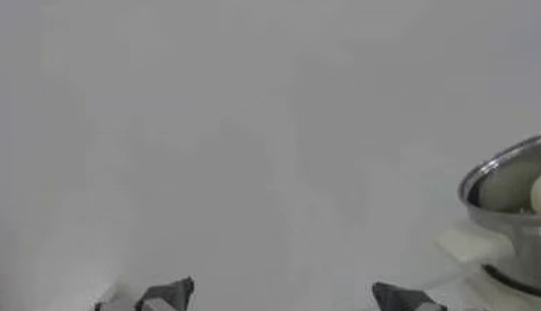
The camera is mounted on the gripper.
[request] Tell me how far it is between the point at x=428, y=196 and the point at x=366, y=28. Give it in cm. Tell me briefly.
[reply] The distance from the point at x=428, y=196 to the point at x=366, y=28 is 28.1 centimetres.
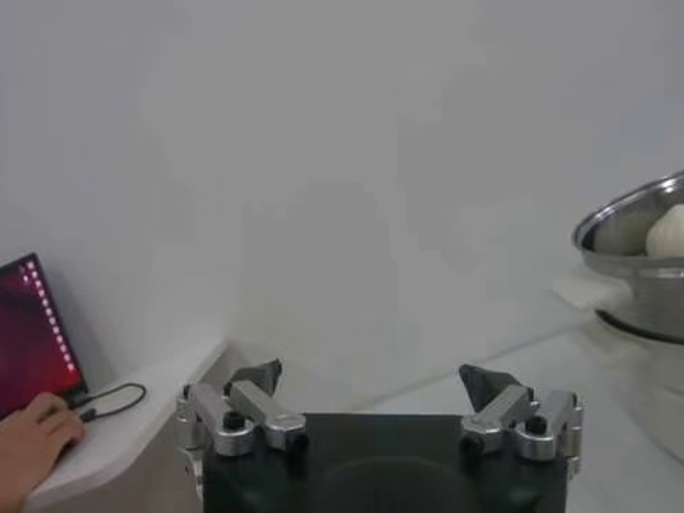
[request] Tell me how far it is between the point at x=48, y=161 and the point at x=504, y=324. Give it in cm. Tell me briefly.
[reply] The distance from the point at x=48, y=161 to the point at x=504, y=324 is 79.0 centimetres.
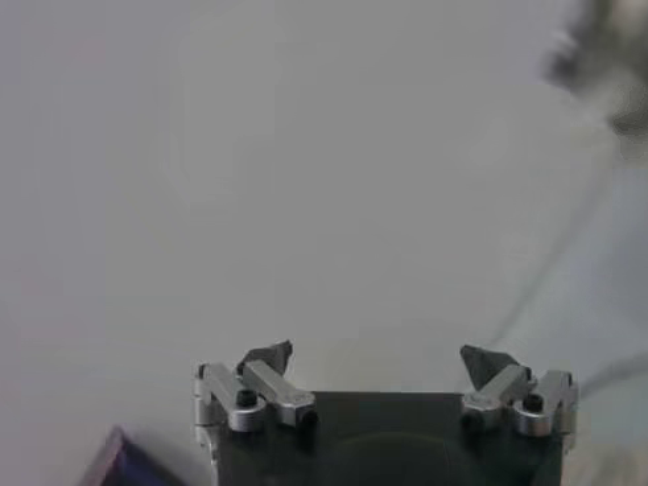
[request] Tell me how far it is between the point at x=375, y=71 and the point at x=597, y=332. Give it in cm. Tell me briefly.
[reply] The distance from the point at x=375, y=71 to the point at x=597, y=332 is 46.7 centimetres.
